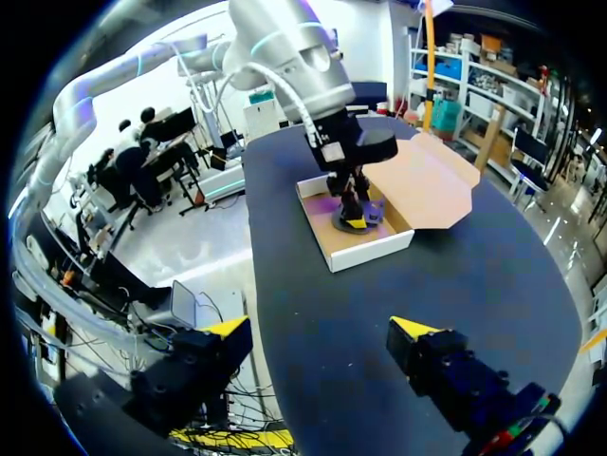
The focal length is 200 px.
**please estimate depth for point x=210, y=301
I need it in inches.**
39.4 in.

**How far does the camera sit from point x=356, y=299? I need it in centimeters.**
The depth is 27.2 cm.

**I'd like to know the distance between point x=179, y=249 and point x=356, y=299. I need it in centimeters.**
Estimated: 169.5 cm.

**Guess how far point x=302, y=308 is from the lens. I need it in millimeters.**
Point x=302, y=308 sits about 273 mm away.

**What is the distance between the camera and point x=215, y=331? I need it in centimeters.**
Roughly 8.2 cm.

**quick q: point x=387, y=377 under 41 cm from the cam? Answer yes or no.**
yes

